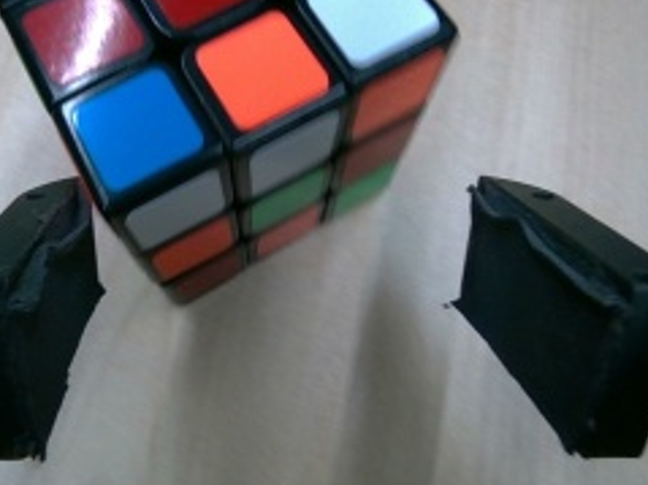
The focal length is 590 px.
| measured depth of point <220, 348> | 4.8 inches |
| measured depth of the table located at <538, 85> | 5.8 inches |
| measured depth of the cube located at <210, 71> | 2.8 inches |
